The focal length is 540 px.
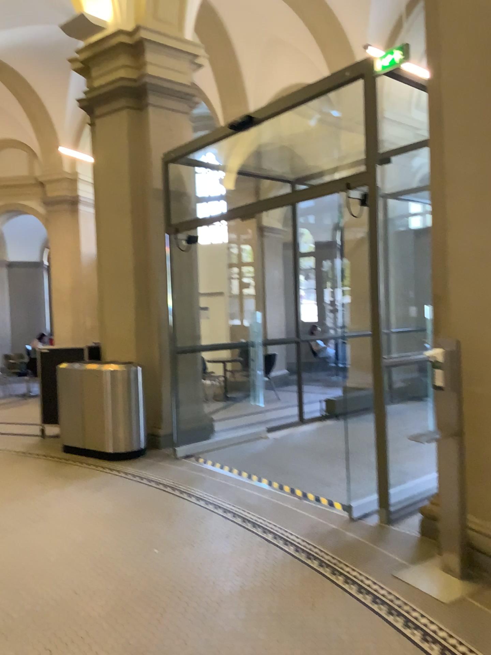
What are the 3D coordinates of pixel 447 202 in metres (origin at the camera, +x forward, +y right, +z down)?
(3.30, 1.23, -0.72)

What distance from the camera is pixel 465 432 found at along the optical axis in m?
3.03

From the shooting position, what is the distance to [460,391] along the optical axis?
306cm

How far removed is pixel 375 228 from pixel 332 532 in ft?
7.05

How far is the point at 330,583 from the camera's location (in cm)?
308

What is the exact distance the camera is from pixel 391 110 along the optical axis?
385 cm

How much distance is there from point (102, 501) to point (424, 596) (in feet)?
8.85

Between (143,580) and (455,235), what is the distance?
2.76 meters

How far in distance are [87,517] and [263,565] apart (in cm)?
159

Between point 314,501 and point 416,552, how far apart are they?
1.15 m

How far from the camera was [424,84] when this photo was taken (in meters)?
3.70

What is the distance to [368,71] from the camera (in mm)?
3826

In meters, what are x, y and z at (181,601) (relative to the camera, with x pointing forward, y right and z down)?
(2.94, -0.34, 1.52)

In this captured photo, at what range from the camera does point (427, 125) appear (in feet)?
11.8

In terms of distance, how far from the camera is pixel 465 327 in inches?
128

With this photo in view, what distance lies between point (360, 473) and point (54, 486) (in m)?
2.78

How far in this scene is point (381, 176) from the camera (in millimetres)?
3803

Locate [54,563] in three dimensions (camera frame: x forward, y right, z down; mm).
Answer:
(3463, -1212, 1541)
